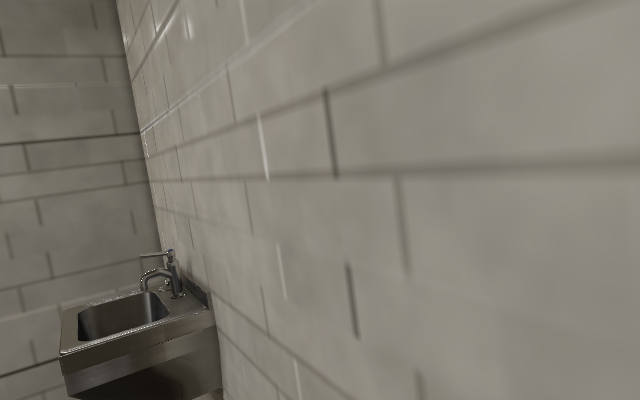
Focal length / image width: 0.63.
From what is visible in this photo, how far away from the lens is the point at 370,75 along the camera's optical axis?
39.4cm

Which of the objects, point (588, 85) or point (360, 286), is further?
point (360, 286)

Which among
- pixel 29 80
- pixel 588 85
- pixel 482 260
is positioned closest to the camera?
pixel 588 85

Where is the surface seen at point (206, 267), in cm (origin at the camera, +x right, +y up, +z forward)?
(-30.4, -18.1, 109.1)

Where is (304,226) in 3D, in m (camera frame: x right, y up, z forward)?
(-0.022, -0.037, 0.567)

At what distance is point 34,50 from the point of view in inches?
57.13

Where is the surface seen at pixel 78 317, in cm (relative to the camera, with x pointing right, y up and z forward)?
(-71.7, -34.9, 120.9)

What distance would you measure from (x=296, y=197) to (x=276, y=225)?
9.5 centimetres

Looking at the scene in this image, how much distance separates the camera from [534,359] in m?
0.296

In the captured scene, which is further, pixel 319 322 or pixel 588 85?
pixel 319 322

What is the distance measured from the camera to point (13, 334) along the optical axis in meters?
1.447

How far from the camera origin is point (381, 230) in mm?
422

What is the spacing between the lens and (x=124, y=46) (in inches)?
62.90

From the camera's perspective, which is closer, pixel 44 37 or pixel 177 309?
pixel 177 309

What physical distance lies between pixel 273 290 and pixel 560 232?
0.522 m

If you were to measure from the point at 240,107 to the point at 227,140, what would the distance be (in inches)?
4.07

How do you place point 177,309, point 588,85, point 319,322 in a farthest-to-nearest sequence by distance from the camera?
1. point 177,309
2. point 319,322
3. point 588,85

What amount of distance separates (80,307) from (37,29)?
39.24 inches

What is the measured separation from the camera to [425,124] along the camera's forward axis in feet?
1.133

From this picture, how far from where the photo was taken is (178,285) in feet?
4.047

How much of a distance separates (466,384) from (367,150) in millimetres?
235

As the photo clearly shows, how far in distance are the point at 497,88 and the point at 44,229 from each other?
65.24 inches

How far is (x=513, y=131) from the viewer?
27.9cm
